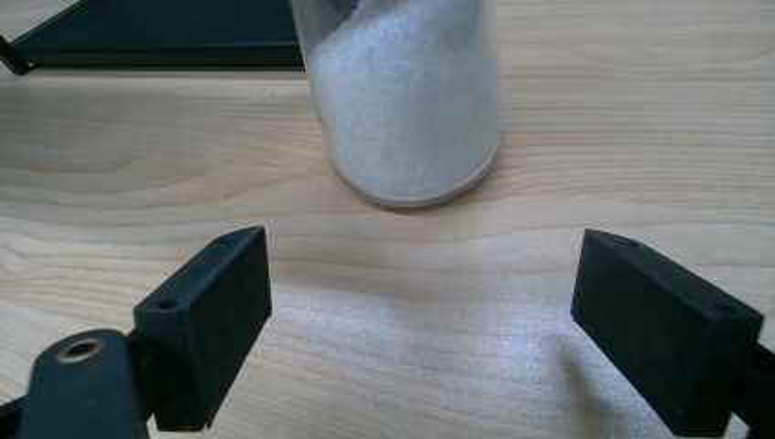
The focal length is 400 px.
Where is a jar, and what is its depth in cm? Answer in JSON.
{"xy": [399, 53], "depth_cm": 12.3}
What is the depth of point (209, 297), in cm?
7.0
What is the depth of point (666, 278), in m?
0.073
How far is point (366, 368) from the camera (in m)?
0.131
